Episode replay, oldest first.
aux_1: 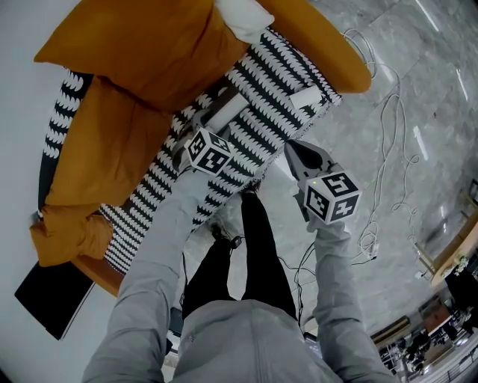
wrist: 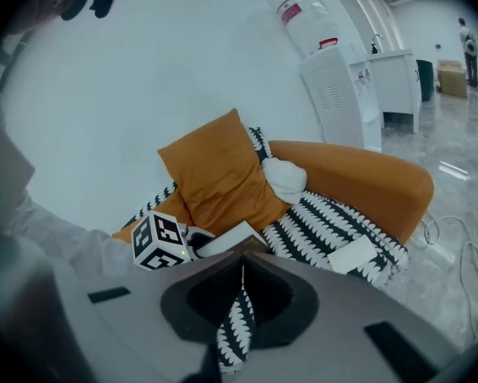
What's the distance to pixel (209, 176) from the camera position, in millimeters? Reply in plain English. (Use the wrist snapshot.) The depth is 450 mm.
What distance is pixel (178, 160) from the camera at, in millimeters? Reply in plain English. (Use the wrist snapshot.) I'd say 464 mm.
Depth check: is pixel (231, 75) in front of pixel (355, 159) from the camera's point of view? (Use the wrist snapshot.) no
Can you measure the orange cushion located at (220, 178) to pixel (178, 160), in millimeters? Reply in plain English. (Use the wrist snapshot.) Approximately 187 mm.
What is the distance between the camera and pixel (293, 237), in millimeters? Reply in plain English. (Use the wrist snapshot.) About 340 mm.
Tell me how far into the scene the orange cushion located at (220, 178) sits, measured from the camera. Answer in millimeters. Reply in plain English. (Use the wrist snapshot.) 449 mm from the camera.
